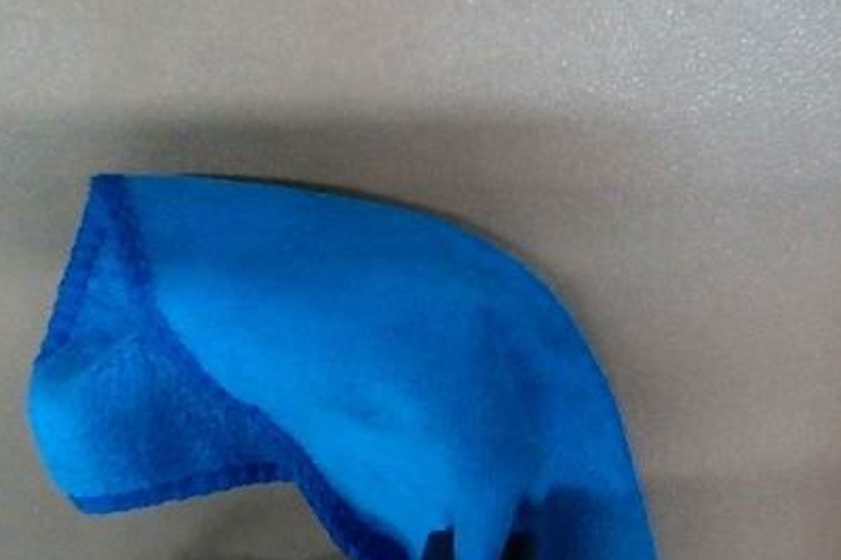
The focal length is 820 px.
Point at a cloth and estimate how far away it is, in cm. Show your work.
Location: (348, 350)
Endpoints: (37, 441), (613, 398)
Apparent size = √((613 - 37)² + (441 - 398)²) = 578 px
True size ≈ 11.0 cm
Distance from the camera = focal length · true size / apparent size = 820 · 11.0 / 578 = 15.6 cm
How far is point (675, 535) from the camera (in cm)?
17.9
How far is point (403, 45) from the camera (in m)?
0.156
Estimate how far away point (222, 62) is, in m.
0.156
